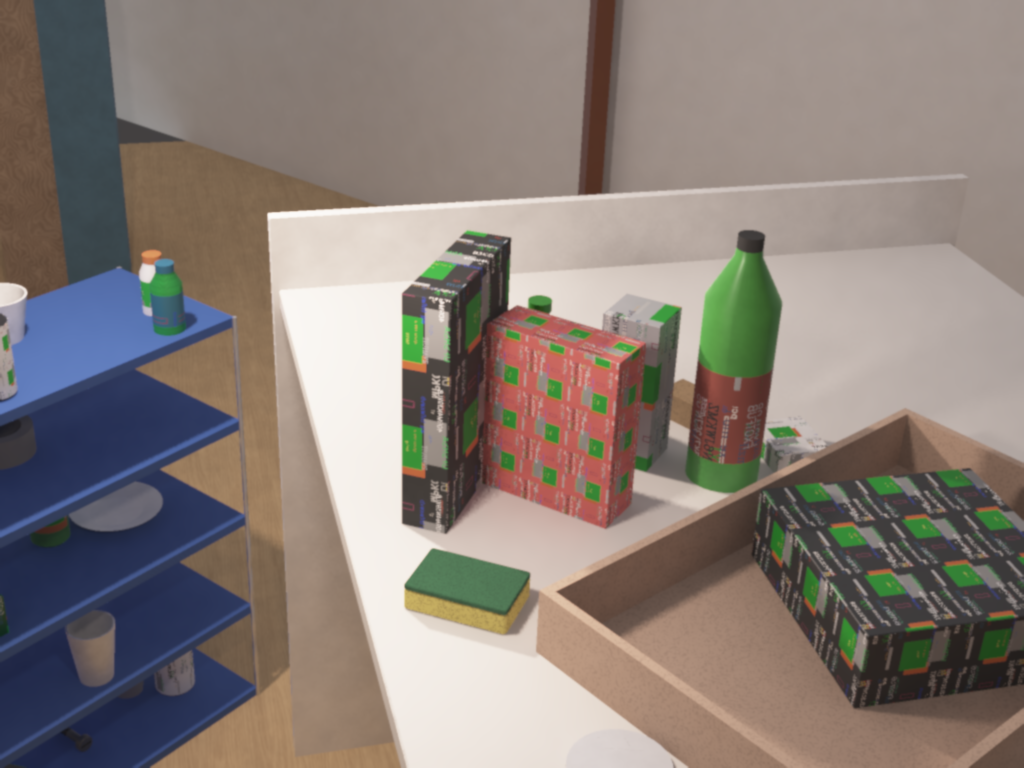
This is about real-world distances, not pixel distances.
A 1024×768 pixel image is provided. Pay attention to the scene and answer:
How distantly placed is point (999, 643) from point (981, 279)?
1060 mm

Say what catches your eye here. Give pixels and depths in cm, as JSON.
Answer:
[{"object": "box", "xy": [900, 581], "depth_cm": 134.9}]

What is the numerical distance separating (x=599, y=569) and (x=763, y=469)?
0.400 m

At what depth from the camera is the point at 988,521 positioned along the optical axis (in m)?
1.450

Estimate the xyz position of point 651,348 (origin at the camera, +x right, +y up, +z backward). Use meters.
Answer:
(0.161, 0.041, -1.607)

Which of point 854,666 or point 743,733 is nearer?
point 743,733

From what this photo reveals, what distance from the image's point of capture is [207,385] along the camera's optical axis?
149.07 inches

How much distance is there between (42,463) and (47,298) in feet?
0.950

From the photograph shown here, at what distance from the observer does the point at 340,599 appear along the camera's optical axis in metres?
2.407

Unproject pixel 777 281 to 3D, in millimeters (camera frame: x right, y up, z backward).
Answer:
(422, 163, -2209)

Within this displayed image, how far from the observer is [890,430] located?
1668mm

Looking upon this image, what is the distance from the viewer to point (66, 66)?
3.858 metres

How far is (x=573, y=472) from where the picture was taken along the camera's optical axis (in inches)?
61.54

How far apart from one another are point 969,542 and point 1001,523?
0.190 feet

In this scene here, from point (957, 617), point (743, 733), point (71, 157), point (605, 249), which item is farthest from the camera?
point (71, 157)

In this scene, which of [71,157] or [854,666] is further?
[71,157]

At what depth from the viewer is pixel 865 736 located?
1281mm

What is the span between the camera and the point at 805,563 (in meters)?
1.393
